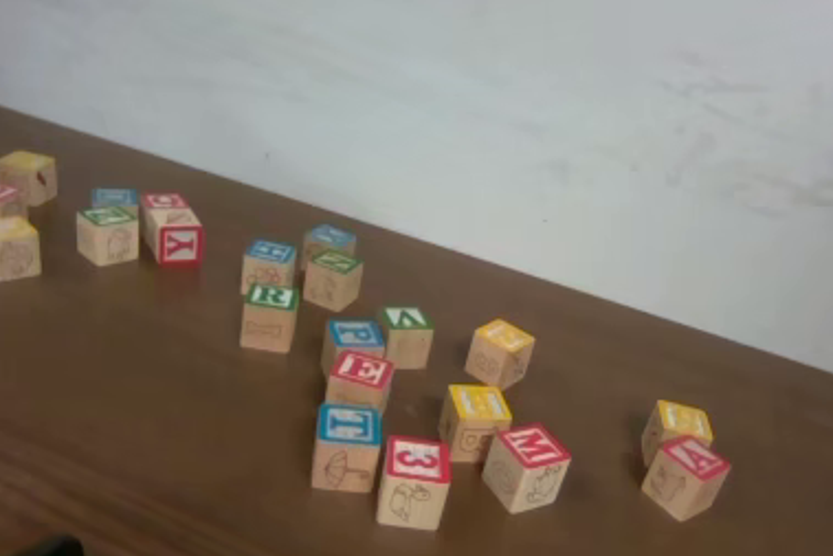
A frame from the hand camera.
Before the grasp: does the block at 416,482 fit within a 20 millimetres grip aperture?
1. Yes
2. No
2

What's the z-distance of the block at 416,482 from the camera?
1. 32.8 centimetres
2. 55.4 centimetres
1

